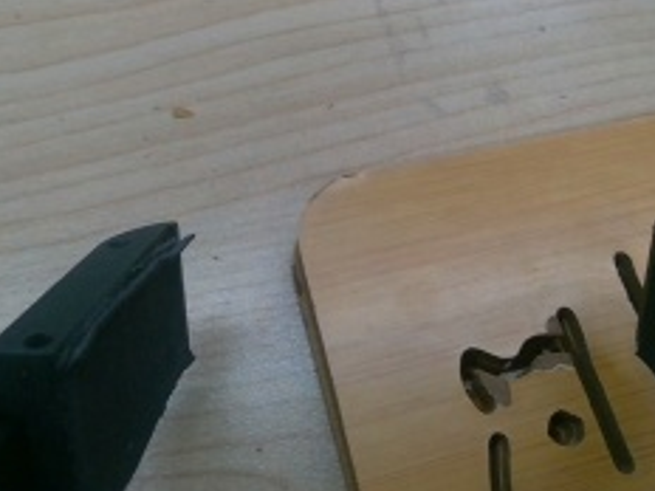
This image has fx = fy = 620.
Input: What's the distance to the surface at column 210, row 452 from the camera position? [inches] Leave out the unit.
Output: 4.3
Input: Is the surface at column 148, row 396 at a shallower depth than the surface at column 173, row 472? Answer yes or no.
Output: yes
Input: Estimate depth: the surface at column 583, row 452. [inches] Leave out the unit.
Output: 4.1
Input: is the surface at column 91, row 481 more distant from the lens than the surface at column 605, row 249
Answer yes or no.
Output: no
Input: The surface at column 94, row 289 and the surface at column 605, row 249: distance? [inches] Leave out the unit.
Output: 3.7
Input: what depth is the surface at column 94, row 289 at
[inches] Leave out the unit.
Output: 3.0
